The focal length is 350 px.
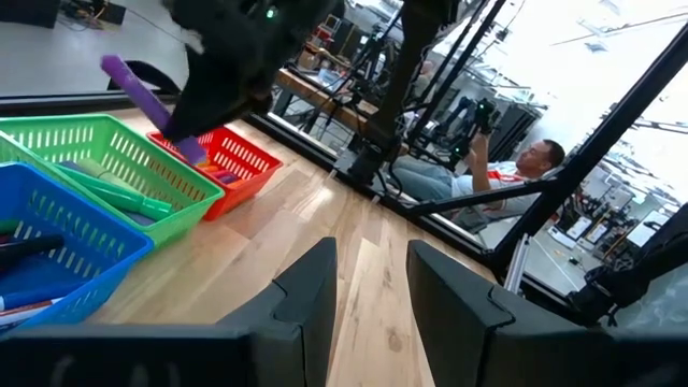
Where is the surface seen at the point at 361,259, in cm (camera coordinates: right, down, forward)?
(2.3, 9.1, 50.6)

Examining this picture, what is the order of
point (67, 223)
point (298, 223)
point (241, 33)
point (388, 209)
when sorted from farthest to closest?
point (388, 209) → point (298, 223) → point (67, 223) → point (241, 33)

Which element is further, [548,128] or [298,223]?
[548,128]

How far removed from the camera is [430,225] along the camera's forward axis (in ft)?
2.509

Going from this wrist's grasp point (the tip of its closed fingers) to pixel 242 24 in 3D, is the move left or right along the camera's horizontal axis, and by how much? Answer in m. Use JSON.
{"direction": "left", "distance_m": 0.077}

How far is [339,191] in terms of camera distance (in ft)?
2.271

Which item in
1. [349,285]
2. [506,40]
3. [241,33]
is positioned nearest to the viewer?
[241,33]

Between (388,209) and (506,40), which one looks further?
(506,40)

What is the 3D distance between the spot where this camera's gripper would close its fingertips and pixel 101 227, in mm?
226

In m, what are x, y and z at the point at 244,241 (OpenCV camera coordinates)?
(-0.116, 0.051, 0.398)

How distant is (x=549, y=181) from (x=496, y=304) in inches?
29.11

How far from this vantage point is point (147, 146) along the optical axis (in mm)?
348

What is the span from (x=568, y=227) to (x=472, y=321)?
4923 millimetres

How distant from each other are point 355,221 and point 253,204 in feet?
0.649

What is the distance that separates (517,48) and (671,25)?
143.7cm

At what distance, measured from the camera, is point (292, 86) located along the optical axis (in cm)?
172.3

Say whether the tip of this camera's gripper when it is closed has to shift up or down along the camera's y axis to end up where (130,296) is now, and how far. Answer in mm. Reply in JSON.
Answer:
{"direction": "down", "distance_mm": 57}

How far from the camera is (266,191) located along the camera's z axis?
0.529 meters

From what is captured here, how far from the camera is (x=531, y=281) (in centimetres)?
79.6

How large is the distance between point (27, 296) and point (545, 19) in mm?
5015

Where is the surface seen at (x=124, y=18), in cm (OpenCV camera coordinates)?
(-266.5, -213.6, 413.6)

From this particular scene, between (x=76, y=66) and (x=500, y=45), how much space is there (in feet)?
14.064

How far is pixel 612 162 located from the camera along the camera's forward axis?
404.8 centimetres

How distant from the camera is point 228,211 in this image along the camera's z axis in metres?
0.430

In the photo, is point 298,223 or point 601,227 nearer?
point 298,223

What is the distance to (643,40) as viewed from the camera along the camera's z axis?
371.6 cm

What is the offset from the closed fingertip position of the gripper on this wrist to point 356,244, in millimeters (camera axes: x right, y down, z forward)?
(6, 55, 429)
